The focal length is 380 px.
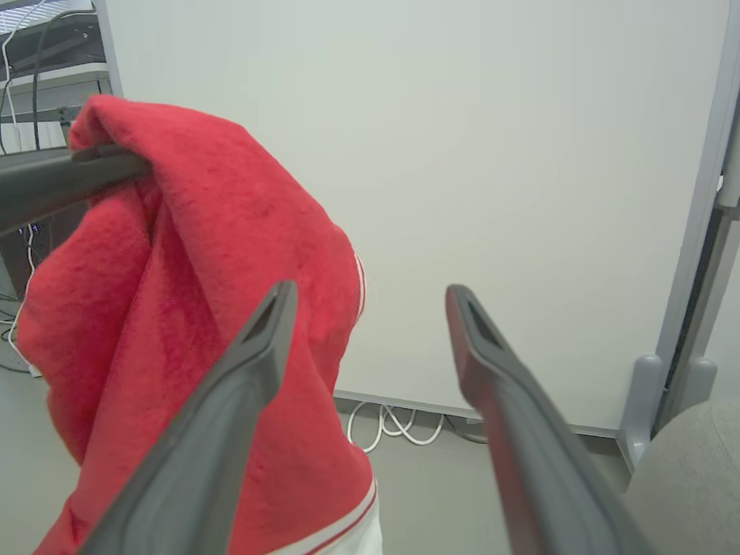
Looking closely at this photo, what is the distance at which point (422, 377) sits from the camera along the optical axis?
2.409ft

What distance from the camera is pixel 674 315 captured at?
56.8 cm

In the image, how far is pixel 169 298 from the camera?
0.132 meters

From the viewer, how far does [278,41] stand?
0.584 m

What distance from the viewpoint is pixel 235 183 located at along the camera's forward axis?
13.9 cm

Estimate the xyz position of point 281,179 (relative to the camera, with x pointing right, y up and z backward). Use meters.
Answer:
(-0.037, 0.041, -0.158)

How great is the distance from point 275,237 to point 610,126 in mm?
545

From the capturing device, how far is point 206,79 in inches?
25.18

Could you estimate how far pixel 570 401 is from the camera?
26.23 inches

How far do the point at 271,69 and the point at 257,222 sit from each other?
57.1 cm

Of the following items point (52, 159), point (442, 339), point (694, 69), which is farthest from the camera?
point (442, 339)

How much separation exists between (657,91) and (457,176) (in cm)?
27.8

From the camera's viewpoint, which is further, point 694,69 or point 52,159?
point 694,69

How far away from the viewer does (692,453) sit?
1.097 feet

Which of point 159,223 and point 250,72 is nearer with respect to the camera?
point 159,223

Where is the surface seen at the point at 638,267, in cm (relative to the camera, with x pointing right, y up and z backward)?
(40.7, 1.4, -55.6)

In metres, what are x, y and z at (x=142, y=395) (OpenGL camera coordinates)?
(-0.078, -0.040, -0.128)

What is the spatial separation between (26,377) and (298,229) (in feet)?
4.283

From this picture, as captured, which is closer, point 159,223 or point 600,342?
point 159,223

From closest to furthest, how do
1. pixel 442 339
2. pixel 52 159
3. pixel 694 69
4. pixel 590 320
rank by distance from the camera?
pixel 52 159
pixel 694 69
pixel 590 320
pixel 442 339

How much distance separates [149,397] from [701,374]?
2.525 ft

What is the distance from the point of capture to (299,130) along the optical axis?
0.627 m

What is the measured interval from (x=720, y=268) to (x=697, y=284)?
35mm
